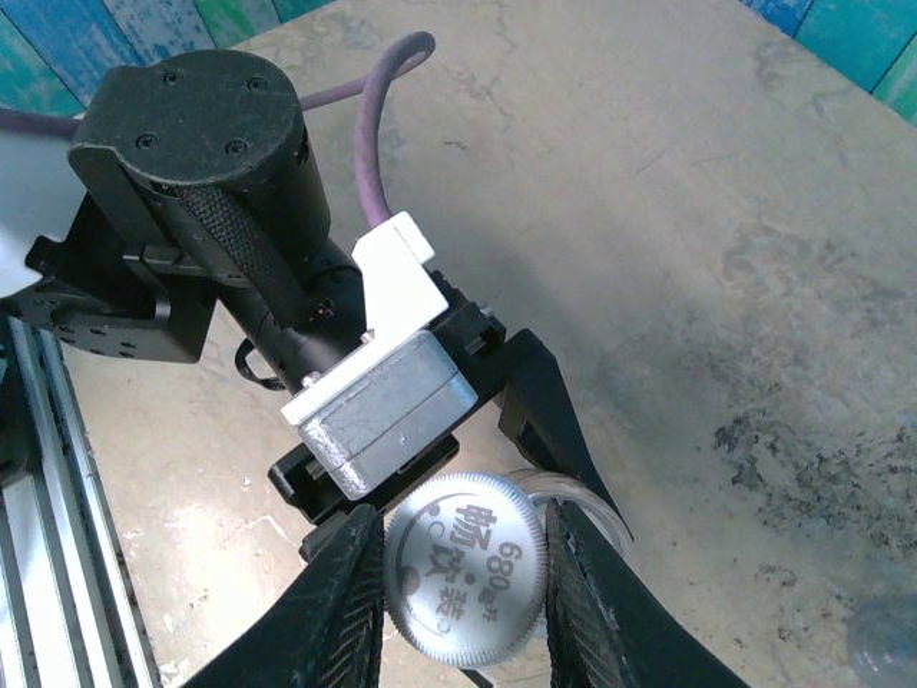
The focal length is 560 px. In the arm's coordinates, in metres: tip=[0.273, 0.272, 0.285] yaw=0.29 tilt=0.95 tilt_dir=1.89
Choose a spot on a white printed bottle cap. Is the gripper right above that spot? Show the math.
White printed bottle cap: at (466, 548)
Going straight down, the gripper lands at: (467, 532)
Error right in the picture: about 0.000 m
Error up in the picture: about -0.003 m
Picture right, in the arm's axes = (cos(yaw), sin(yaw)) = (cos(0.29), sin(0.29)) = (0.958, 0.286)
Picture up, in the arm's axes = (-sin(yaw), cos(yaw)) = (-0.286, 0.958)
Move = error right * picture right + error up * picture up = 0.000 * (0.958, 0.286) + (-0.003) * (-0.286, 0.958) = (0.001, -0.003) m
New position = tip + move = (0.273, 0.272) + (0.001, -0.003) = (0.274, 0.269) m
Length of the move = sqrt(0.001^2 + (-0.003)^2) = 0.003 m
Lined up (within 0.02 m)? 0.003 < 0.02, so yes
